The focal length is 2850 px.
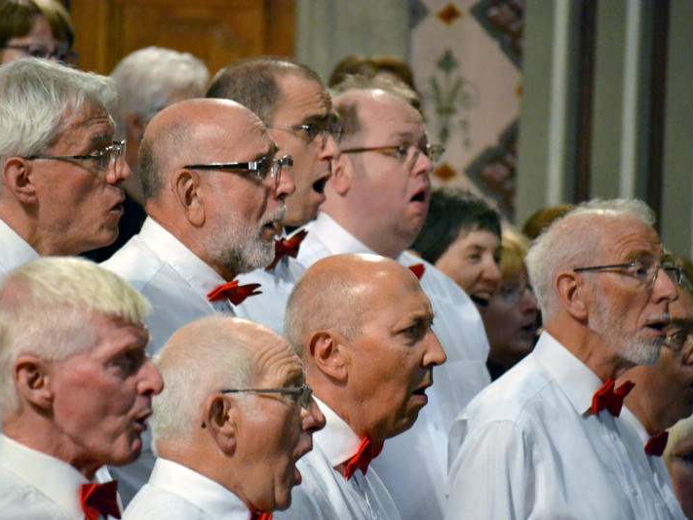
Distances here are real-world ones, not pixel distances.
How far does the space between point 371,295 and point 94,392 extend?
5.31 ft

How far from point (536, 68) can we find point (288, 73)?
506 cm

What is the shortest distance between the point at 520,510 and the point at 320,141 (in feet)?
4.74

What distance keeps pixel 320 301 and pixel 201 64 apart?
9.91 feet

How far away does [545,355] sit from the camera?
7290 millimetres

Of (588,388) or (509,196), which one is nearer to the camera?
(588,388)

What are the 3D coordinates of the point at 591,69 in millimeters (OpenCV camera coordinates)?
(1076, -836, 12534)

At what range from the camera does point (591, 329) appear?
24.1 feet

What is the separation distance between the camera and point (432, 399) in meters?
7.81

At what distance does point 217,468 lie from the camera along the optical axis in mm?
4906

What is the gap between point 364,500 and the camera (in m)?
6.02

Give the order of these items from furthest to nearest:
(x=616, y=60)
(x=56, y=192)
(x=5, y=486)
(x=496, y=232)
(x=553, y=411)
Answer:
(x=616, y=60), (x=496, y=232), (x=553, y=411), (x=56, y=192), (x=5, y=486)

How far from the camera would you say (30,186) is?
18.8 ft

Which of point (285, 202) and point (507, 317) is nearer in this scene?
point (285, 202)

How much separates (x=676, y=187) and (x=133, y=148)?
439 centimetres

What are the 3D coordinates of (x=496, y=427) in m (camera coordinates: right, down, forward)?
(0.35, 0.39, 6.57)

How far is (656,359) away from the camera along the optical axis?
7432 mm

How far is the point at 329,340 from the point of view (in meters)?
6.03

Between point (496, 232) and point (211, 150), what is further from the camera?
point (496, 232)

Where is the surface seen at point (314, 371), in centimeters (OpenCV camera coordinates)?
(-7, 23, 602)

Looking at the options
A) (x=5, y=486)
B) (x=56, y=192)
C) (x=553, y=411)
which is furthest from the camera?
(x=553, y=411)

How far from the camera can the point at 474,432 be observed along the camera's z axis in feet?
21.5

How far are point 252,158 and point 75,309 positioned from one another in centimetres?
181
